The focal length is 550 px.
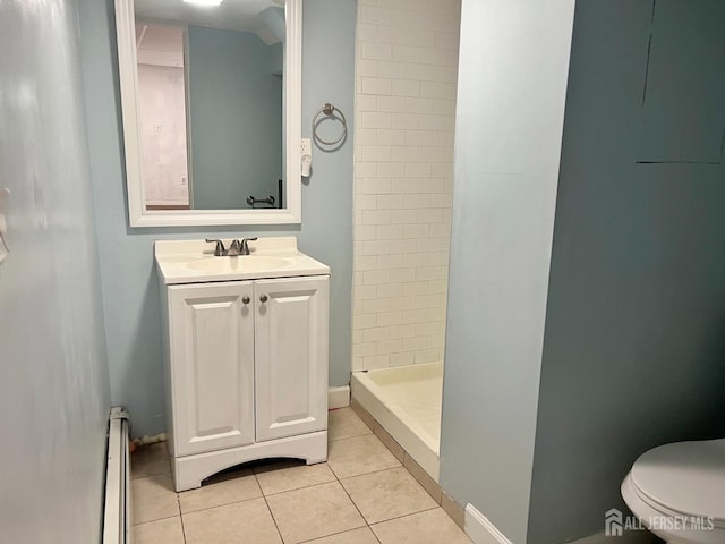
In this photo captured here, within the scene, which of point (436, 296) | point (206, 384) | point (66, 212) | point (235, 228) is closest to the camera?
point (66, 212)

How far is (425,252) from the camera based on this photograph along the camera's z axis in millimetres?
3094

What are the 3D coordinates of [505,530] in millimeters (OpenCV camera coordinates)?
(475, 858, 1810)

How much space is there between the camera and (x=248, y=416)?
232 centimetres

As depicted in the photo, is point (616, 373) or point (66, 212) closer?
point (66, 212)

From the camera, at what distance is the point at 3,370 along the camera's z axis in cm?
64

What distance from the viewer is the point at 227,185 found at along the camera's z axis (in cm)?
262

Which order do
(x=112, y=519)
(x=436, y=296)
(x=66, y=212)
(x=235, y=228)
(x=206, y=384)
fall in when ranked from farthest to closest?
(x=436, y=296) → (x=235, y=228) → (x=206, y=384) → (x=112, y=519) → (x=66, y=212)

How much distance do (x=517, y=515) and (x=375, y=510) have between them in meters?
0.65

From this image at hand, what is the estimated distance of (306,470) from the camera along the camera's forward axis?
2.46 meters

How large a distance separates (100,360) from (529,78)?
1.83 metres

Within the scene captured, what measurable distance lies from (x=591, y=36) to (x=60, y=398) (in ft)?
5.04

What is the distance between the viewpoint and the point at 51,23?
1.40m

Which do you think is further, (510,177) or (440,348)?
(440,348)

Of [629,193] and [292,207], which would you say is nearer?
[629,193]

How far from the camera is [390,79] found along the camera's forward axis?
2.84 m

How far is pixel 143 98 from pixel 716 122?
2.21 metres

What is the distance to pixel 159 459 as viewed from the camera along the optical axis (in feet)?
8.27

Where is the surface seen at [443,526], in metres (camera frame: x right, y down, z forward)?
(0.31, 0.97, 2.08)

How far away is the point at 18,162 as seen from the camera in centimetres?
80

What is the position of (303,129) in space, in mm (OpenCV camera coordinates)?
(-296, -707, 2715)

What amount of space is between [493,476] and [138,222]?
1.83 m

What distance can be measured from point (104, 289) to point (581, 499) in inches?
83.1
